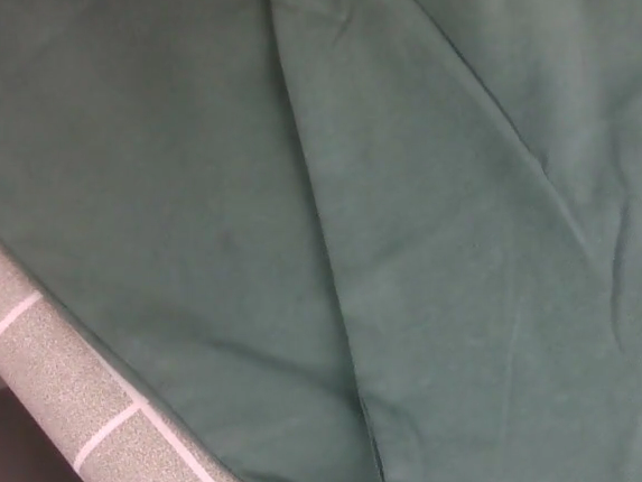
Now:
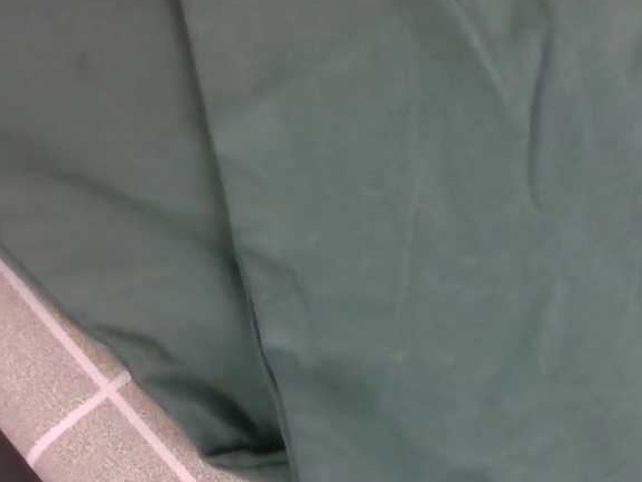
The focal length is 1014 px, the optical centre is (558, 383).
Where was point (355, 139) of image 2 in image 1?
[461, 296]
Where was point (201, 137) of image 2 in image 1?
[327, 299]
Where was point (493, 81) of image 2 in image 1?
[580, 242]
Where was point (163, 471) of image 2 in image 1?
out of view
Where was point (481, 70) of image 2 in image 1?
[569, 232]
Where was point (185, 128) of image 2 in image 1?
[314, 292]
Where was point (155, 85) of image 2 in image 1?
[288, 257]
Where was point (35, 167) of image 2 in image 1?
[186, 331]
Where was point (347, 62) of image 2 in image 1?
[453, 231]
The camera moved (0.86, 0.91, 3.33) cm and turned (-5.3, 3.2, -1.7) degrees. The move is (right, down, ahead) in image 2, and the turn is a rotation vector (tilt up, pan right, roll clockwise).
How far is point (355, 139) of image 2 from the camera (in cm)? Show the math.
Match in image 1: (461, 296)
Lens distortion: small
Without the rotation = (461, 296) rotated by (5.3, -3.2, 1.7) degrees = (406, 196)
Shift in y = 196 − 139 = 57 px
Pixels from centre = 196 − 383 = -187 px
Depth = (focal length × move down − pixels from centre × move ahead) ÷ shift = (1014 × 0.91 − (-187) × 3.33) ÷ 57 = (922.74 − (-622.71)) ÷ 57 = 1545.45 ÷ 57 = 27.1 cm
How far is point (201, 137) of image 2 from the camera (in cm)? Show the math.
Match in image 1: (327, 299)
Lens distortion: small
Without the rotation = (327, 299) rotated by (5.3, -3.2, 1.7) degrees = (267, 194)
Shift in x = 267 − 201 = 66 px
Pixels from centre = 267 − 558 = -291 px
Depth = (focal length × move right − pixels from centre × move ahead) ÷ shift = (1014 × 0.86 − (-291) × 3.33) ÷ 66 = (872.04 − (-969.03)) ÷ 66 = 1841.07 ÷ 66 = 27.9 cm
